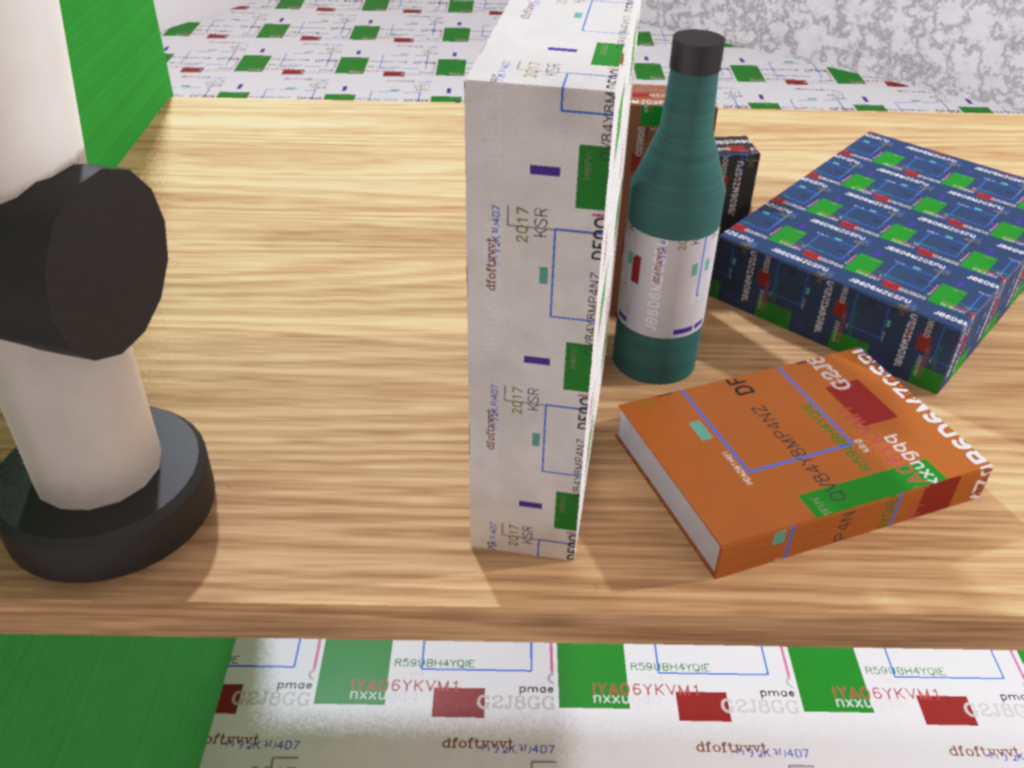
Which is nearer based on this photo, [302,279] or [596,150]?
[596,150]

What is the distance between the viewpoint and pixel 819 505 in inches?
20.95

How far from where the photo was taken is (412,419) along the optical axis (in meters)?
0.62

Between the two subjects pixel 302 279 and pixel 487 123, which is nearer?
pixel 487 123

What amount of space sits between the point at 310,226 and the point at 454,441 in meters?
0.31

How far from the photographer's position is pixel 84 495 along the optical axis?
501mm

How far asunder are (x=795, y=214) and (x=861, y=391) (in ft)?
0.62

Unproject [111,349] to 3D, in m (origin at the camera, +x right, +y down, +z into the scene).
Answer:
(-0.191, -0.016, 0.447)

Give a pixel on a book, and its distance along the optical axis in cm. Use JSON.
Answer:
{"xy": [796, 459], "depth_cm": 56.2}

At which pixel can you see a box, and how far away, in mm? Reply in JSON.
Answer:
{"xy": [883, 256], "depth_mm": 694}

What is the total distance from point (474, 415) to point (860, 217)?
1.387 ft

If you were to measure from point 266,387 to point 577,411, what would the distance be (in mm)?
275

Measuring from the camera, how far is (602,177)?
38.4 cm

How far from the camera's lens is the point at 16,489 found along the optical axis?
1.702ft

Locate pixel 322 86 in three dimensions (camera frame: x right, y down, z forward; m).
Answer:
(-0.607, -0.952, 3.000)

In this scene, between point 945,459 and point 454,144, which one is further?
point 454,144

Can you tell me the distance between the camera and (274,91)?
9.712ft

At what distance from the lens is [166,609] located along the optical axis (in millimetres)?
505

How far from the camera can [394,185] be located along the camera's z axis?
2.919ft
